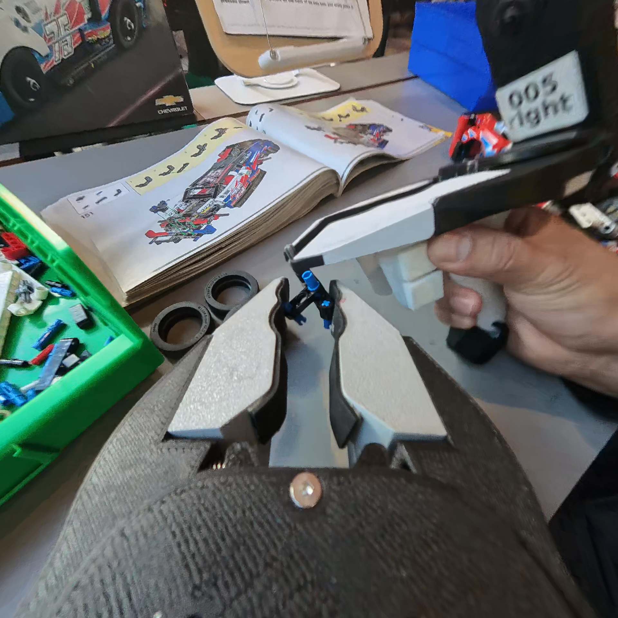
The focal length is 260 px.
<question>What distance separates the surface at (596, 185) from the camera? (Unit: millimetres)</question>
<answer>Estimated at 146 millimetres.</answer>
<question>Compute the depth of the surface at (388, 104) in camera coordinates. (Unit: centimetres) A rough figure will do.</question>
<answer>Estimated at 49 centimetres.</answer>
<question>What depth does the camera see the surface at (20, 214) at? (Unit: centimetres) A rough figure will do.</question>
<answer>I'd say 12 centimetres.</answer>
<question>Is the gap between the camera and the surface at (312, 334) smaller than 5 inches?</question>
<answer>no</answer>
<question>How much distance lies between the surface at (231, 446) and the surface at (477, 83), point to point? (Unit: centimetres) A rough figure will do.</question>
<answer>My estimate is 64 centimetres.</answer>
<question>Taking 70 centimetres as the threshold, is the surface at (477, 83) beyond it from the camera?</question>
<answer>no</answer>
